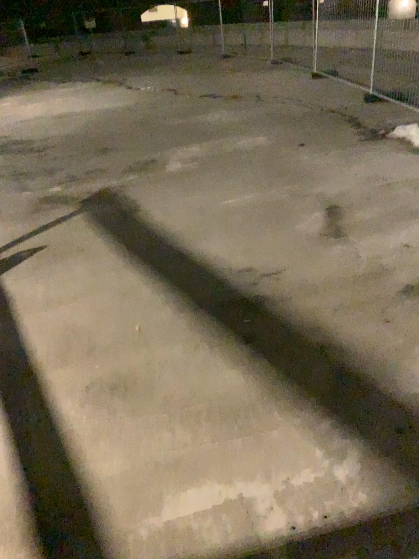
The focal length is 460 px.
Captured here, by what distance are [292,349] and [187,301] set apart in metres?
0.85

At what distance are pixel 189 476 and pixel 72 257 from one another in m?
2.33

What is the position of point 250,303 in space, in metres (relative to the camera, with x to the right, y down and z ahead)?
(0.29, 0.20, 3.15)

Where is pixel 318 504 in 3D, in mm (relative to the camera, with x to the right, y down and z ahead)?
(459, 962, 1930)

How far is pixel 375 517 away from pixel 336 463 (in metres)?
0.28

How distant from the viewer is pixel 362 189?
15.5 ft

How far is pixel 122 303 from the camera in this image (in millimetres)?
3270

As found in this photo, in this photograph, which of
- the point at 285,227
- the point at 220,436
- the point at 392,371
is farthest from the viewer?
the point at 285,227

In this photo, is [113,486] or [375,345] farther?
[375,345]

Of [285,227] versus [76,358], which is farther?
[285,227]

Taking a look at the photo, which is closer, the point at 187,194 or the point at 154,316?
the point at 154,316

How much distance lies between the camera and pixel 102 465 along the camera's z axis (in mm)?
2164

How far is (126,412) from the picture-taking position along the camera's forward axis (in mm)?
2434

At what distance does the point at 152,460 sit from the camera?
7.12 ft

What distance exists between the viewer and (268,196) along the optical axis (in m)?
4.73

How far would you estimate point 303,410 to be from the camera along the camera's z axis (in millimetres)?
2355

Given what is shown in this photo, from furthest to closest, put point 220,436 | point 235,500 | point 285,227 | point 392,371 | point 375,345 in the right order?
point 285,227, point 375,345, point 392,371, point 220,436, point 235,500

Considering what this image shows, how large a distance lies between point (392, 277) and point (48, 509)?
8.51 feet

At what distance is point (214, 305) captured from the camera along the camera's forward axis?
10.4 ft

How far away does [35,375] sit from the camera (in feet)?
8.89

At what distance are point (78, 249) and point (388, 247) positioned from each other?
2.57 metres

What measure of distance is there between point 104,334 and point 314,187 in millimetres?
2875

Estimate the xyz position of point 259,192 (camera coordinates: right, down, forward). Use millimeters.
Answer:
(535, -850, 4848)
